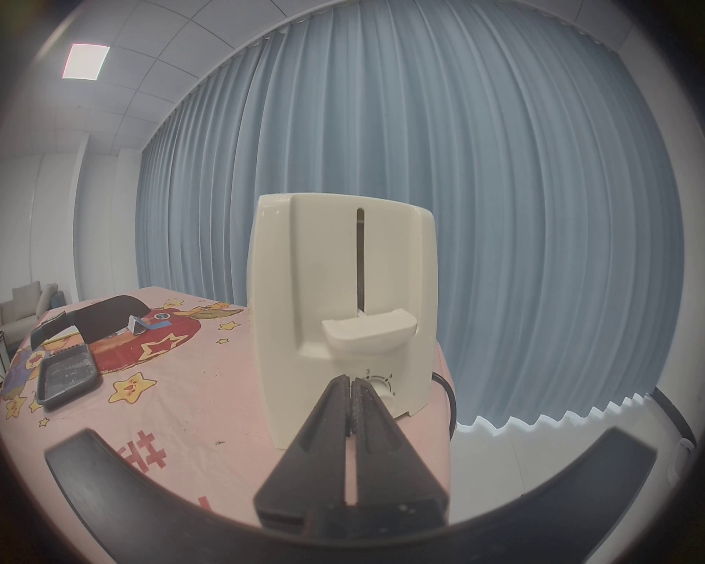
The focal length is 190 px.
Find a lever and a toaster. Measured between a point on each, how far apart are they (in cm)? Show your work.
Lever: pixel (369, 330), depth ≈ 8.8 cm
Toaster: pixel (342, 295), depth ≈ 9.9 cm
Gap in the image plane ≈ 2.1 cm
Depth gap = 9.9 − 8.8 = 1.1 cm
Total distance = √(gap in the image plane² + depth gap²) = √(2.1² + 1.1²) = 2.4 cm
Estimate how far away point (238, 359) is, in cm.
20.7
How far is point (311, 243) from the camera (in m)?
0.09
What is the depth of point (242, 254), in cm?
104.4
